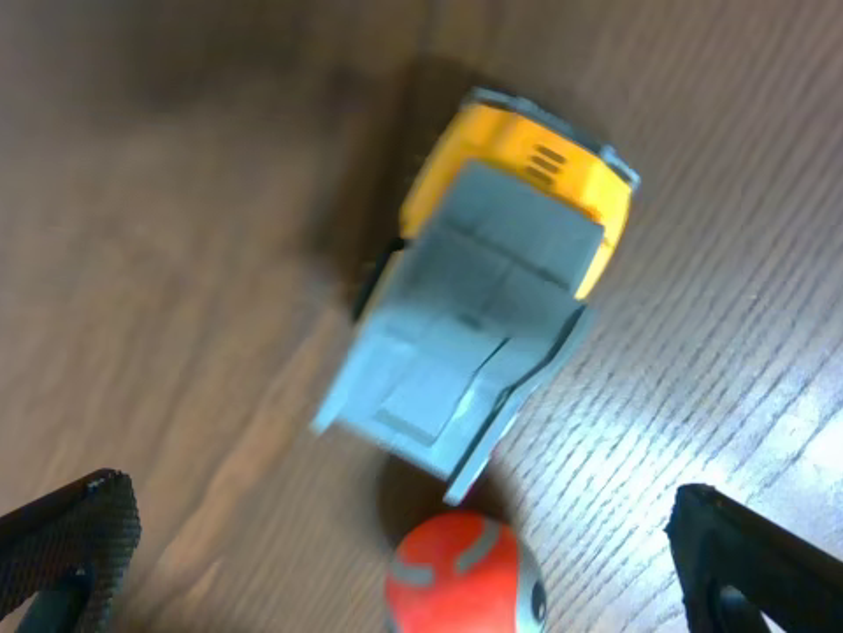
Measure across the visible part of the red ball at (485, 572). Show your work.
Real span ≈ 5.0 cm
Edge pixels: (390, 572), (540, 572)
Span in pixels = 540 − 390 = 150 px
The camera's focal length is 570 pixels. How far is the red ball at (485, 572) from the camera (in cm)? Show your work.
Distance = focal length × real span / span in pixels = 570 × 5.0 / 150 = 19.0 cm
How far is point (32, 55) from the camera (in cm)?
20.6
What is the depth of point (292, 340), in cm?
21.9
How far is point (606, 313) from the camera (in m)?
0.200
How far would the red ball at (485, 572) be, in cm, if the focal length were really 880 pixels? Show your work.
Distance = focal length × real span / span in pixels = 880 × 5.0 / 150 = 29.3 cm
